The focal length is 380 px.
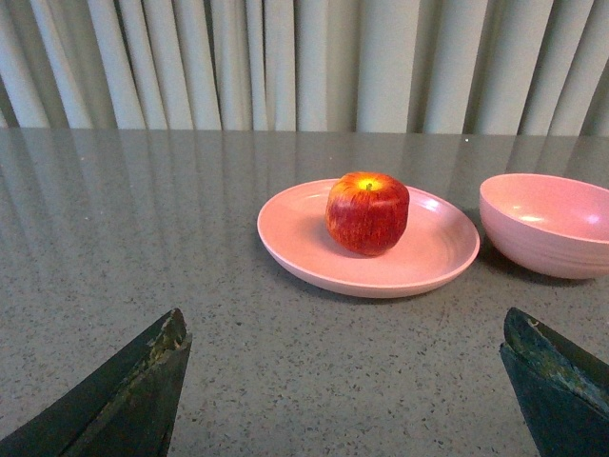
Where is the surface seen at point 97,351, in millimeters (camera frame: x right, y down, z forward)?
(-133, 76, 242)

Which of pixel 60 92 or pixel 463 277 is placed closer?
pixel 463 277

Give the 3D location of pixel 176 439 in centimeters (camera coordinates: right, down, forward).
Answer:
(-6.5, 10.5, 19.3)

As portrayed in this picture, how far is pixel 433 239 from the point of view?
0.359 m

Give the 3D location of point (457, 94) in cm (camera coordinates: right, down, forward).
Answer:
(27.5, -25.0, 67.8)

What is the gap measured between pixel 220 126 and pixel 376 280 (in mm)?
529

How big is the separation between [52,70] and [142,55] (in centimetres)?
17.8

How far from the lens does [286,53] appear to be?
2.122 ft

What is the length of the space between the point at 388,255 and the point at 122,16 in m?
0.605

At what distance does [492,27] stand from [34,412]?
2.567 ft

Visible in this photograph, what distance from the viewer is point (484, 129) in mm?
723

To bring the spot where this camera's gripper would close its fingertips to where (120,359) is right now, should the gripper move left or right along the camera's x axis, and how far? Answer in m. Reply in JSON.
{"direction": "left", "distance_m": 0.046}

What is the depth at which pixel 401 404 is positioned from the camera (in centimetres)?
21.2

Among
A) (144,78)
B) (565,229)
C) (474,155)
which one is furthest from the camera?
(144,78)

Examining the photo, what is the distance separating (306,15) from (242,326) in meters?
0.550

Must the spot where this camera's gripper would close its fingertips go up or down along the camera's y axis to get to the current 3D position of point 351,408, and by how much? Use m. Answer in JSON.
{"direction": "down", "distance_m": 0.075}

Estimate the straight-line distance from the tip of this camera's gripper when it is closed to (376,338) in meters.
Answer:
0.167

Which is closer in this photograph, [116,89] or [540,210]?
[540,210]

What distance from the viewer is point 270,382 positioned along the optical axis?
0.224 meters

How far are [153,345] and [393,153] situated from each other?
58.4 cm

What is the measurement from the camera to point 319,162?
0.572 meters

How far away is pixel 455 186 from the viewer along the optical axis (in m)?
0.502

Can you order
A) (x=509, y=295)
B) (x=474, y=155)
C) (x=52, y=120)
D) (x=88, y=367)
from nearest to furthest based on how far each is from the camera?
1. (x=88, y=367)
2. (x=509, y=295)
3. (x=474, y=155)
4. (x=52, y=120)

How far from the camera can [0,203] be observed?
432mm

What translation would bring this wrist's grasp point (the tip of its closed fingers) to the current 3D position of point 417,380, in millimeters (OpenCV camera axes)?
(59, 66, 124)

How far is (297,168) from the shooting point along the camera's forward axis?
0.549 metres

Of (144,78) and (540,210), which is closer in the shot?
(540,210)
